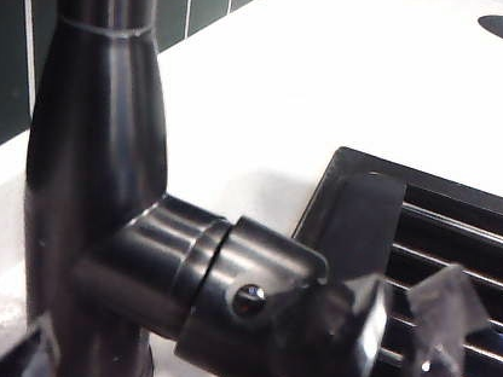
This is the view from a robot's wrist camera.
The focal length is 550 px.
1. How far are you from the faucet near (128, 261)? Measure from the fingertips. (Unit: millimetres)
69 millimetres away.
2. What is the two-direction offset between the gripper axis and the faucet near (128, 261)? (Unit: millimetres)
It's 33 millimetres left and 28 millimetres down in the gripper's frame.
